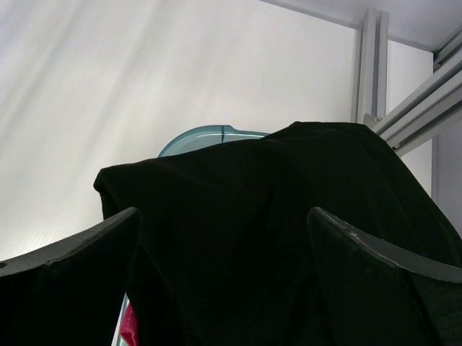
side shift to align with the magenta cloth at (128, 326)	8.4 centimetres left
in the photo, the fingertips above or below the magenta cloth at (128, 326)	above
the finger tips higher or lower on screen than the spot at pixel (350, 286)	higher
